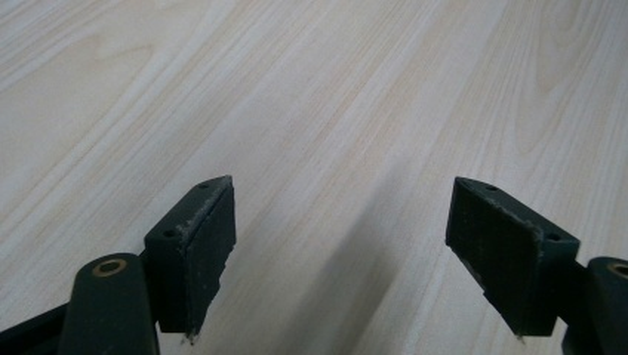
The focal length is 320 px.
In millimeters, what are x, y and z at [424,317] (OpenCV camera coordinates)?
(41, 52, 120)

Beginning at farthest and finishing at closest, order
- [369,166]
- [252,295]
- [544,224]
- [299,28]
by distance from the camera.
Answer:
[299,28] → [369,166] → [252,295] → [544,224]

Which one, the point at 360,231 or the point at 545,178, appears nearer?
the point at 360,231

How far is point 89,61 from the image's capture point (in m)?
0.137

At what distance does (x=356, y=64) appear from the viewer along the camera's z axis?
0.156 metres

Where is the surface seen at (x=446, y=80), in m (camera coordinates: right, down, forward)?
(0.066, -0.049, 0.160)

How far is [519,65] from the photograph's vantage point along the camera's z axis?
0.171 m

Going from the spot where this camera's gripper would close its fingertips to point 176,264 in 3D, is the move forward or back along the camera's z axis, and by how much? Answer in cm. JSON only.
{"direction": "back", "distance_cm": 4.8}

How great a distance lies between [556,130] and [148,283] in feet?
0.612

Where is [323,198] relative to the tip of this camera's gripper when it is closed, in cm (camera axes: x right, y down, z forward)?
(-0.6, 0.1, 1.7)

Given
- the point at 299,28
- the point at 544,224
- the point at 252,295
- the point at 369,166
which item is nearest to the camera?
the point at 544,224

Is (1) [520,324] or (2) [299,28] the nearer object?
(1) [520,324]

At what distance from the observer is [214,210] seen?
0.080 metres

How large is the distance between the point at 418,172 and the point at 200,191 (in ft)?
0.309

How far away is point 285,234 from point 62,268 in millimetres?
77

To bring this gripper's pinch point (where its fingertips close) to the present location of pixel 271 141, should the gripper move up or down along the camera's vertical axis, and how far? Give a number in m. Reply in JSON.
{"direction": "up", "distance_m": 0.023}

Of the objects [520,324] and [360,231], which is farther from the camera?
[360,231]

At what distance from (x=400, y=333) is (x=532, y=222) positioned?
69 mm

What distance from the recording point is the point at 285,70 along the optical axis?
0.490 ft

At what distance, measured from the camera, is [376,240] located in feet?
0.419

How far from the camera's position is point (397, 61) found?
16.0cm

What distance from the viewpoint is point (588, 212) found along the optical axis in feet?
0.478

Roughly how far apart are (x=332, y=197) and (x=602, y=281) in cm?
8.6

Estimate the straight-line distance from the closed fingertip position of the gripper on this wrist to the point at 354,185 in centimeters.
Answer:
2.3

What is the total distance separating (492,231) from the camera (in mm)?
78

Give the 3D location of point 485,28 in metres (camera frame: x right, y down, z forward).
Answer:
(0.095, -0.083, 0.177)

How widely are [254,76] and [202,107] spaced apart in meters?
0.028
